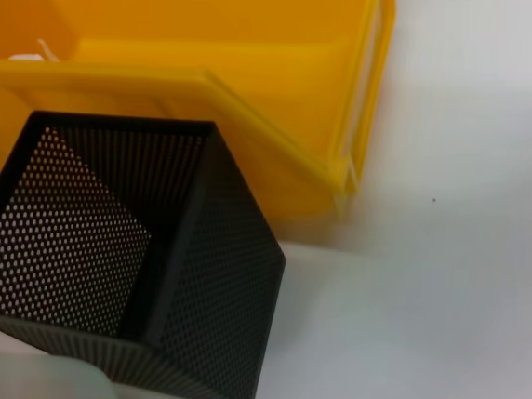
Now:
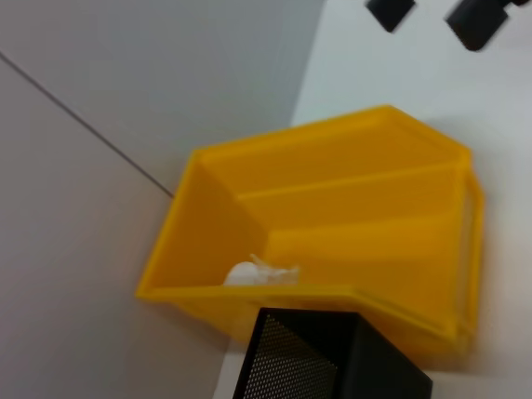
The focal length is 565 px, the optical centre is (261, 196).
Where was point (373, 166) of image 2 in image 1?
out of view
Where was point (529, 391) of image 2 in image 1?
[415, 275]
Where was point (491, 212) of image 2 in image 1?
[392, 50]
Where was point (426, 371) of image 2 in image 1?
[281, 242]
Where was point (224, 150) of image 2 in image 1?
out of view
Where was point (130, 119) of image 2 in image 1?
out of view
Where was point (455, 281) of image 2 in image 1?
[353, 111]
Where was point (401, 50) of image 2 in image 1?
out of view
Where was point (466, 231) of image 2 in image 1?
[371, 52]
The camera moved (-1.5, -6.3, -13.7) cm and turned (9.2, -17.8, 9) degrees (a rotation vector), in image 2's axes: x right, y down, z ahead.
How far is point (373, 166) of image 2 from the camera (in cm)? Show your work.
Match in image 1: out of view, so can't triangulate
Depth: about 42.3 cm
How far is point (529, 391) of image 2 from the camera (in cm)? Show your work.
Match in image 1: (415, 275)
Lens distortion: small
With the camera's turn undone = (415, 275) rotated by (-9.2, 17.8, -9) degrees = (660, 345)
Parallax in x = 660 - 529 = 131 px
Pixels from centre = 660 - 261 = 399 px
Depth = (focal length * move right - pixels from centre * move ahead) / parallax = (565 * (-1.5) - 399 * (-13.7)) / 131 = (-847.5 - (-5466.3)) / 131 = 4618.8 / 131 = 35.3 cm
